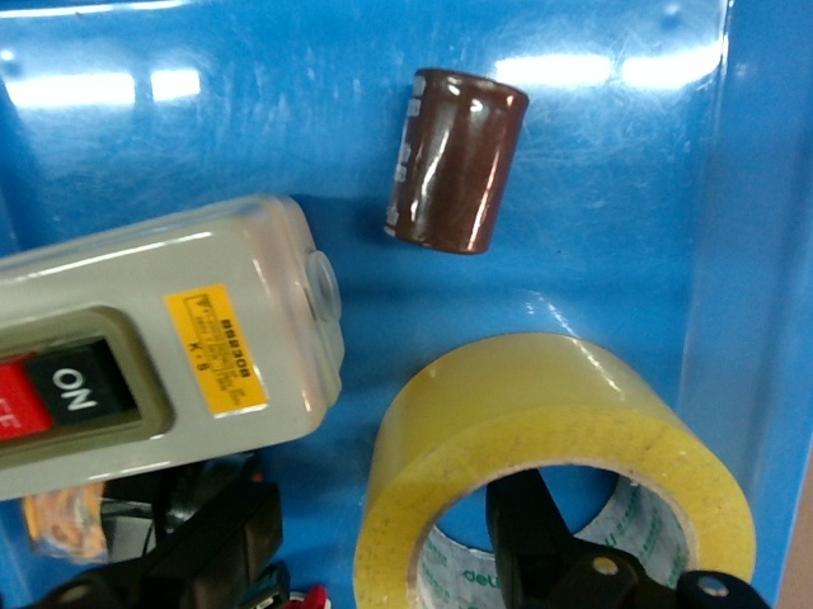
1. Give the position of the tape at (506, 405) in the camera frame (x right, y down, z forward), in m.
0.024, 0.024, 0.121
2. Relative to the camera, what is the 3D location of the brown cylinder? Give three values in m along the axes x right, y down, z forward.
0.013, -0.045, 0.116
